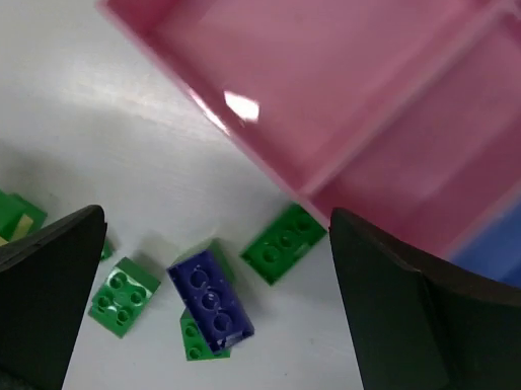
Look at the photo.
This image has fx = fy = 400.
Given the gripper's current pointing direction, how far ahead of the fingertips is the narrow pink bin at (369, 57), in cm? 14.1 centimeters
Relative to the hand, does the narrow pink bin fall on the left or right? right
